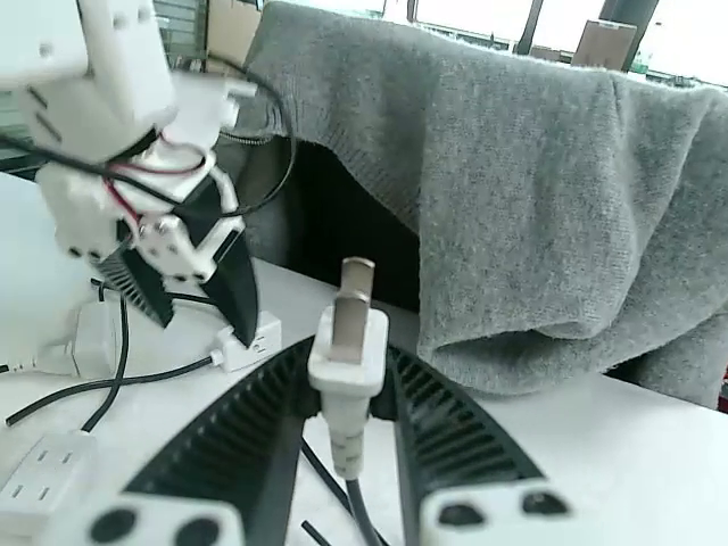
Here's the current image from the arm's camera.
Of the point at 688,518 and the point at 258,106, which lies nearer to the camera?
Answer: the point at 688,518
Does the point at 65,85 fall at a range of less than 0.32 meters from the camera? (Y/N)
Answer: Y
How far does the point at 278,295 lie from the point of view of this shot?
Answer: approximately 0.503 meters
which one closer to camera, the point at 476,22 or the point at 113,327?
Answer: the point at 113,327
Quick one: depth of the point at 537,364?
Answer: approximately 0.364 meters
